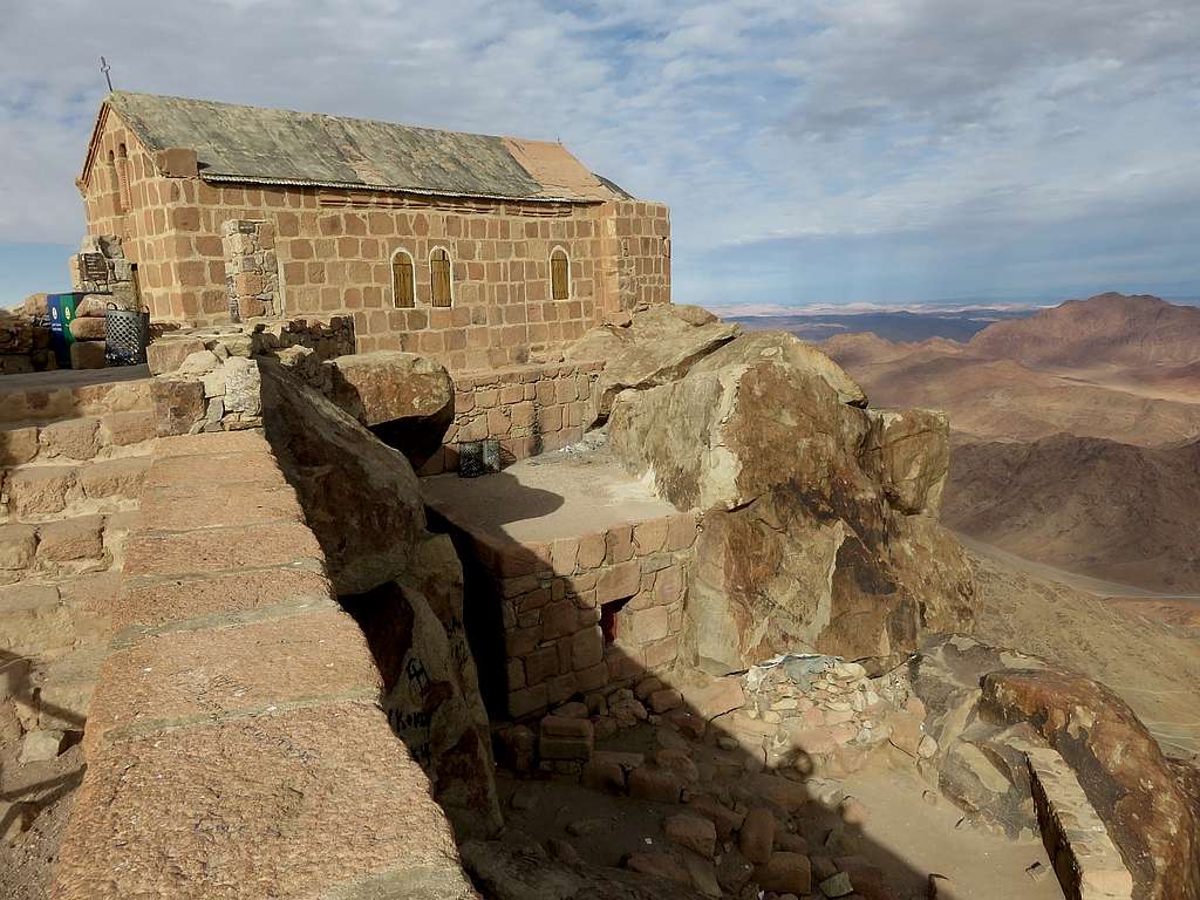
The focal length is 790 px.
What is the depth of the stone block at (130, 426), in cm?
383.0
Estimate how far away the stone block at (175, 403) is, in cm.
383.6
